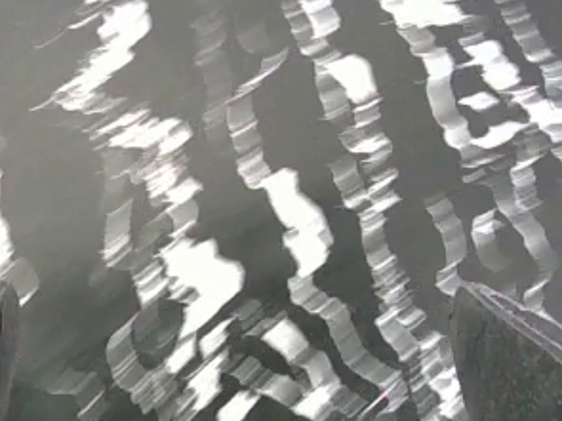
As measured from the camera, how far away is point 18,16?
39.9 cm

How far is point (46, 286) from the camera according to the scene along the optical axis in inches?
13.63

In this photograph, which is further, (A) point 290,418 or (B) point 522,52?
(B) point 522,52

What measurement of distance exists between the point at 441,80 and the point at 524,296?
0.381ft

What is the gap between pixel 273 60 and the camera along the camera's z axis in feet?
1.28

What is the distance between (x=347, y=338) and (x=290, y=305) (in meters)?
0.03

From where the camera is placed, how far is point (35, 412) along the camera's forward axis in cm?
32.6

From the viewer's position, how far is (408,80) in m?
0.39

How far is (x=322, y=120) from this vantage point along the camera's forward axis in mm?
377

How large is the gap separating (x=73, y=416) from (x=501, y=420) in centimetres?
24.7

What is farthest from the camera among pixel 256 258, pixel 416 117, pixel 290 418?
pixel 416 117

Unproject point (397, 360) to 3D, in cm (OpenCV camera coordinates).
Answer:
(5.1, 6.7, 33.6)

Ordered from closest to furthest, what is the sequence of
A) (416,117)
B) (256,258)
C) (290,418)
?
1. (290,418)
2. (256,258)
3. (416,117)

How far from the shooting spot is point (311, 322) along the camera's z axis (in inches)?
13.42

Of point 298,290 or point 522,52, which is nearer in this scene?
point 298,290

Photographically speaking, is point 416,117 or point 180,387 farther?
point 416,117

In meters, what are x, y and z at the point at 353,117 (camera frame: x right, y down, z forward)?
(0.036, -0.047, 0.377)

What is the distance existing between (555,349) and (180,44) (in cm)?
31.9

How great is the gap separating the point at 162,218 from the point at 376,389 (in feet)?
0.42

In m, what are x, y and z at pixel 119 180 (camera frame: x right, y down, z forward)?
(-0.080, -0.015, 0.365)

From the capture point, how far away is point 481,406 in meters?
0.13

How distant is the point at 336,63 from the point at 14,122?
169mm

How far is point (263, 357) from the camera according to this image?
0.34m
